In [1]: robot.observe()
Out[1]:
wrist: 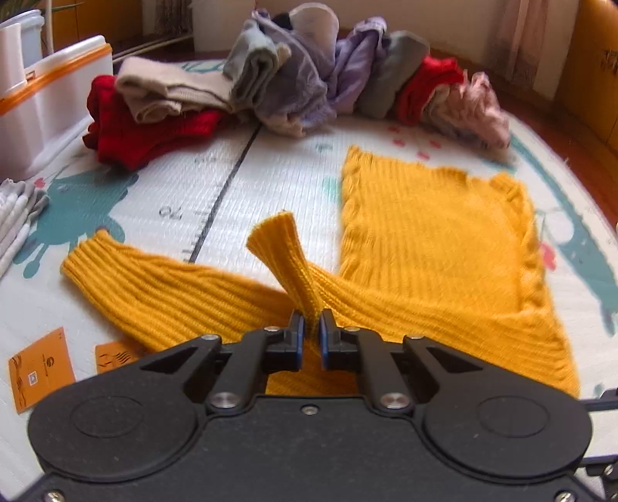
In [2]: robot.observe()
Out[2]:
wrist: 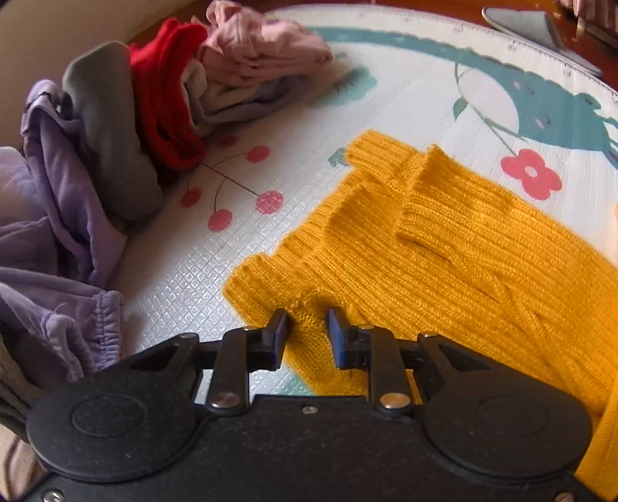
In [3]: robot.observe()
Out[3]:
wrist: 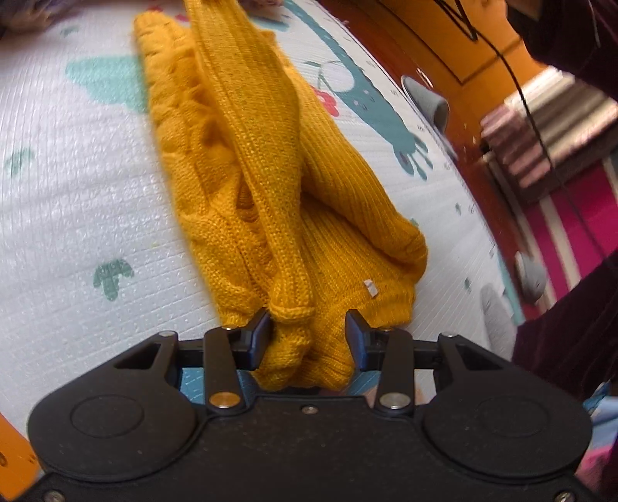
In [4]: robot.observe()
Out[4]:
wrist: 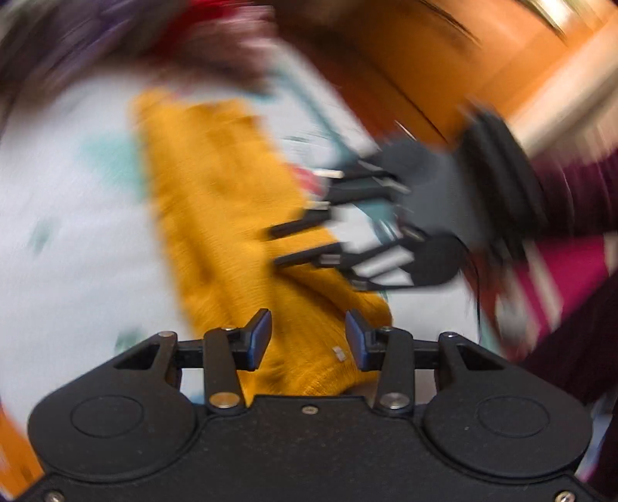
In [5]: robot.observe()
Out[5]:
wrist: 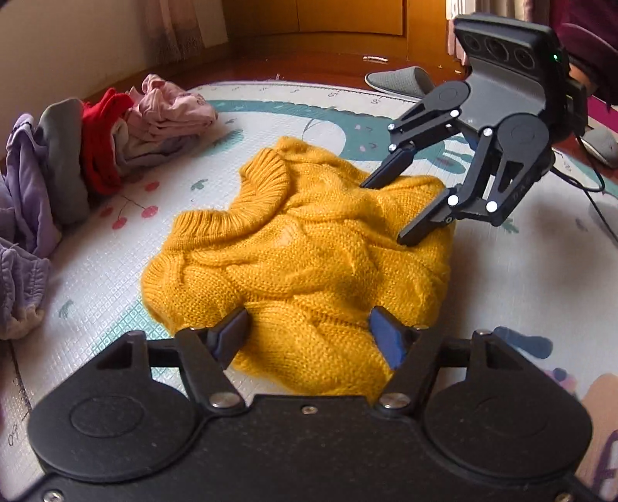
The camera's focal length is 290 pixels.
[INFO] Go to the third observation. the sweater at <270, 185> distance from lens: 16.0 centimeters
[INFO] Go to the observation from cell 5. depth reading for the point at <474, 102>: 16.3 centimeters
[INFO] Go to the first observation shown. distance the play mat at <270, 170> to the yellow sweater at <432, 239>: 20.8 centimeters
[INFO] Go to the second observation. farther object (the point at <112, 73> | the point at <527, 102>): the point at <527, 102>
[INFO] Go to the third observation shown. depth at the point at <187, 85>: 18.3 centimeters
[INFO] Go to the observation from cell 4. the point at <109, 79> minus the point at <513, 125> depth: -62.9 centimeters
